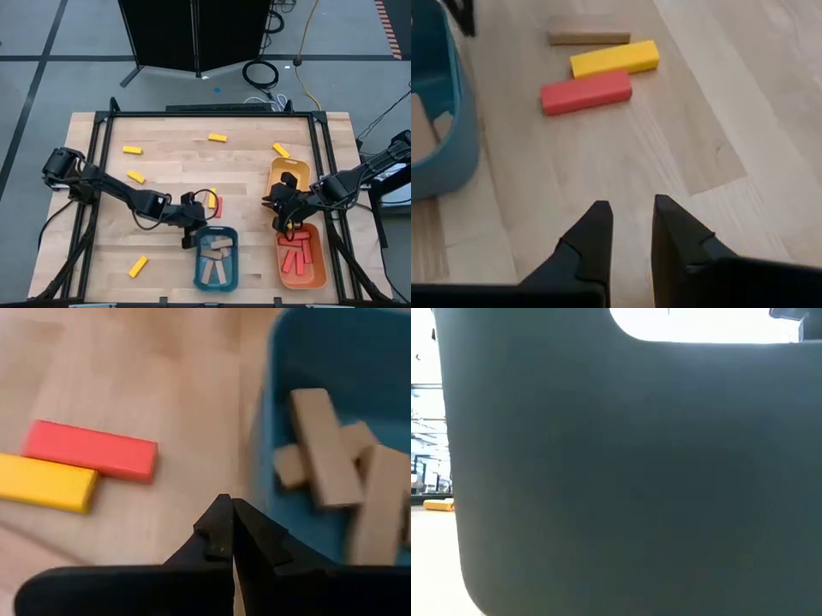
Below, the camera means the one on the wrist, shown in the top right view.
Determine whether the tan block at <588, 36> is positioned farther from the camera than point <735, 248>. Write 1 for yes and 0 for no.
1
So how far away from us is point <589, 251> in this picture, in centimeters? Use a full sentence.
Point <589, 251> has a depth from the camera of 7.3 centimeters.
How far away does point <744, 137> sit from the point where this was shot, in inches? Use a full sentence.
Measured from the camera, point <744, 137> is 11.3 inches away.
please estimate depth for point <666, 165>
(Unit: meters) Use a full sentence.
From the viewpoint of this photo, point <666, 165> is 0.275 meters away.
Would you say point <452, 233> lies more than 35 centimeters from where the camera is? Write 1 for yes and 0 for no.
0
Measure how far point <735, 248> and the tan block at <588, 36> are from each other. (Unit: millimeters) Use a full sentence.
Measured point to point, point <735, 248> and the tan block at <588, 36> are 215 millimeters apart.
